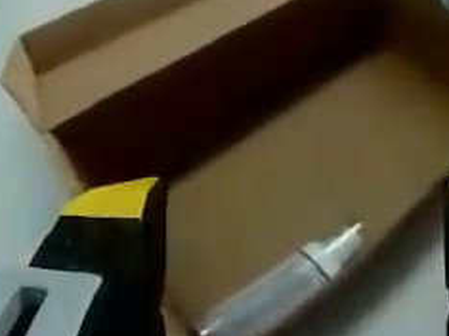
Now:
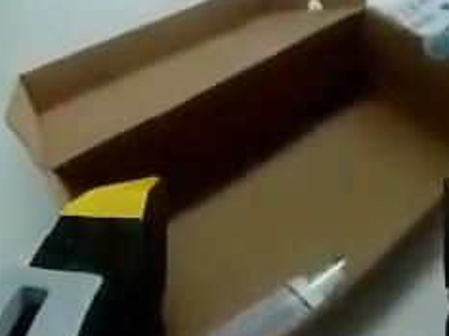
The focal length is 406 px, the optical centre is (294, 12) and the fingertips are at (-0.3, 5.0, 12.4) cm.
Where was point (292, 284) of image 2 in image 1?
[306, 249]
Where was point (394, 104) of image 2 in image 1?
[411, 55]
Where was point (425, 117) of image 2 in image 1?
[443, 71]
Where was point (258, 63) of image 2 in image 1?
[267, 14]
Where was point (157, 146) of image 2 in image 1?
[161, 100]
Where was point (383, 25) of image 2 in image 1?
out of view
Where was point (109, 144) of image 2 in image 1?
[110, 100]
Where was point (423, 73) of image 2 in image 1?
[441, 22]
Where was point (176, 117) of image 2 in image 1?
[182, 70]
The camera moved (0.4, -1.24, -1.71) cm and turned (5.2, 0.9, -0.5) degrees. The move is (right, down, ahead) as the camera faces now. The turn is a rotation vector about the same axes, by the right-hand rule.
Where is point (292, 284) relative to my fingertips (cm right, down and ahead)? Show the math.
Same point in image 1: (306, 249)
Lens distortion: too large to triangulate
Depth ≈ 21.0 cm
Right of the camera ≈ -0.1 cm
Down from the camera ≈ 16.9 cm
From the fingertips = (right, down, depth) - fingertips = (-0.1, 16.9, 21.0) - (-0.3, 5.0, 12.4) = (0.2, 11.9, 8.6) cm
Between the fingers? no
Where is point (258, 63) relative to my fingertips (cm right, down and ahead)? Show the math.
Same point in image 1: (267, 14)
Lens distortion: too large to triangulate
Depth ≈ 29.0 cm
Right of the camera = (x - centre x) * depth / focal length = (258 - 294) * 29.0 / 406 = -2.6 cm
Down from the camera = (y - centre y) * depth / focal length = (63 - 12) * 29.0 / 406 = 3.6 cm
From the fingertips = (right, down, depth) - fingertips = (-2.6, 3.6, 29.0) - (-0.3, 5.0, 12.4) = (-2.3, -1.4, 16.6) cm
Between the fingers? no
